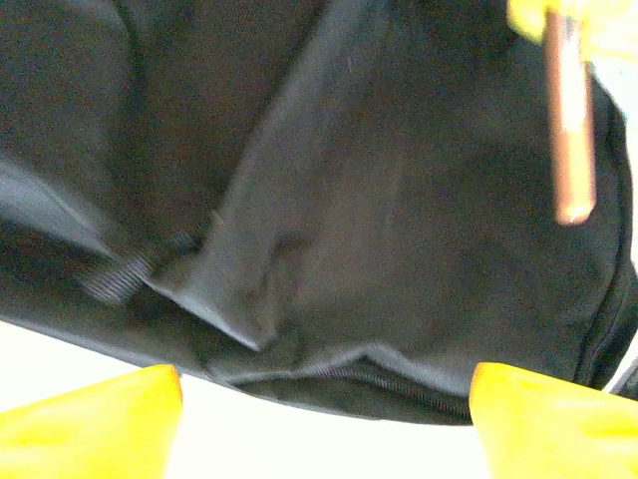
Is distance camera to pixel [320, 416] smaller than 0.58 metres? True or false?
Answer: true
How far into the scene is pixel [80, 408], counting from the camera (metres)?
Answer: 0.072
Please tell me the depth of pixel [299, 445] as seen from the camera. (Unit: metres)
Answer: 0.230
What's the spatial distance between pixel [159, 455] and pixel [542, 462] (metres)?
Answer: 0.075
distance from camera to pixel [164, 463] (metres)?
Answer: 0.087
